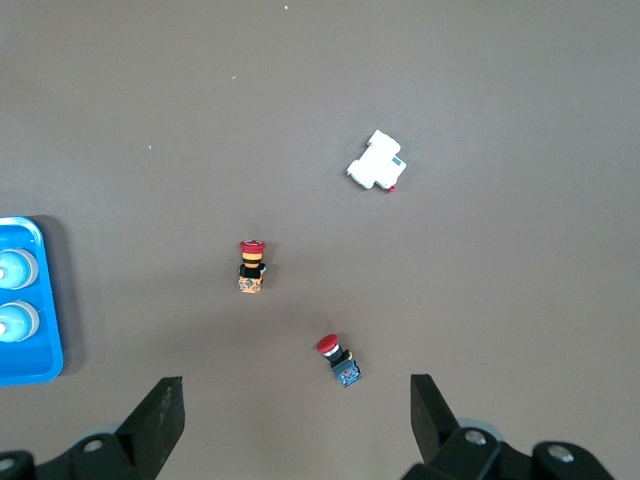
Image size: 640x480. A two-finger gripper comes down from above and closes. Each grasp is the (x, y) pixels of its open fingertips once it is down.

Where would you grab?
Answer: [[325, 367], [355, 347]]

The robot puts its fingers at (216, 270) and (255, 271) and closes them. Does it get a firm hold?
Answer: No

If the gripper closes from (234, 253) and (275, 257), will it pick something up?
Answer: Yes

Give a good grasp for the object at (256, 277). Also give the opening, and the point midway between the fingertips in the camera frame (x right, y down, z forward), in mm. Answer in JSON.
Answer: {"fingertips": [[235, 264], [272, 266]], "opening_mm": 58, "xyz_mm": [-107, 37, 604]}

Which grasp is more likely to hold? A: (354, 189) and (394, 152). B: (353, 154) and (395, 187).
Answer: B

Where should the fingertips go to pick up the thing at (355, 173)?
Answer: [[357, 149], [400, 183]]

